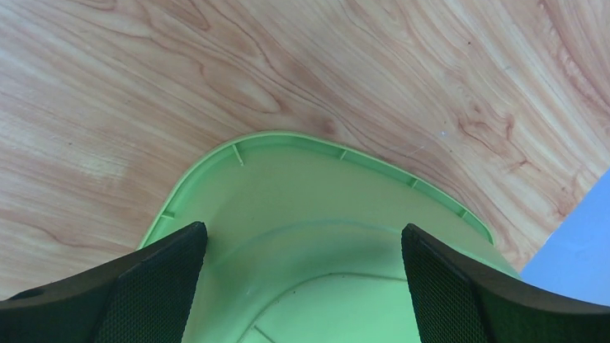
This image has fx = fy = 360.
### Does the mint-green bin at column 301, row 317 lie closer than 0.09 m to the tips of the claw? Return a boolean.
true

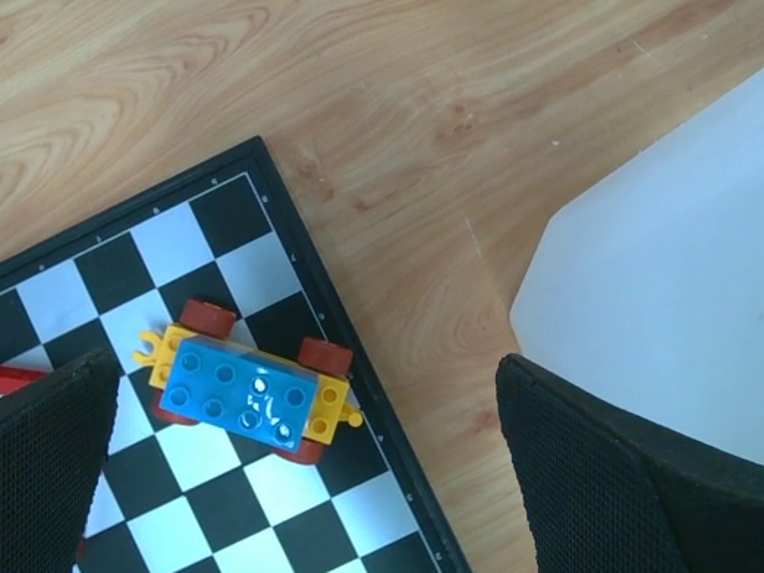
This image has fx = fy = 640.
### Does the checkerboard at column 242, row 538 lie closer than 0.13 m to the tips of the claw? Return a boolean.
false

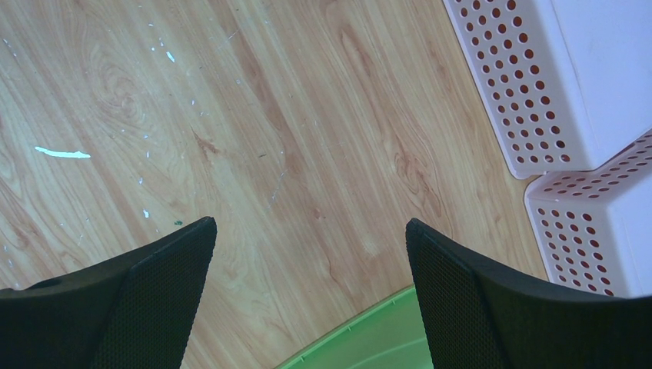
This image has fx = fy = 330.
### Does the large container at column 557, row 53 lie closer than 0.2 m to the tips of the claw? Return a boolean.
false

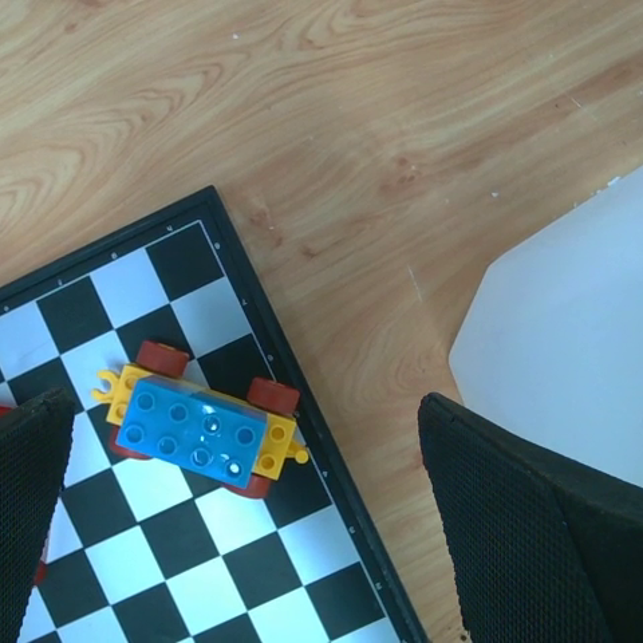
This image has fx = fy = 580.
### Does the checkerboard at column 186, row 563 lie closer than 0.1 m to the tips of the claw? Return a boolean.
false

